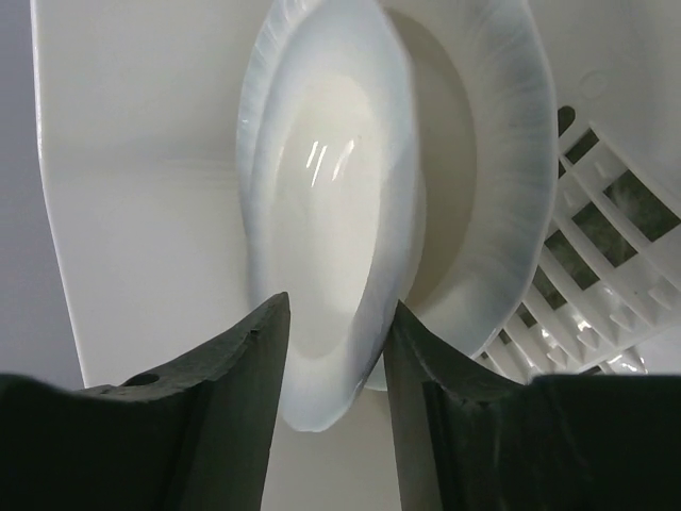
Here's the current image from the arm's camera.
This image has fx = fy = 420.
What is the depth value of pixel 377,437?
Roughly 24.5 cm
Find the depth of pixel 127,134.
Roughly 25.9 cm
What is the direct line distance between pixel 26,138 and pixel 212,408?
Roughly 39.1 cm
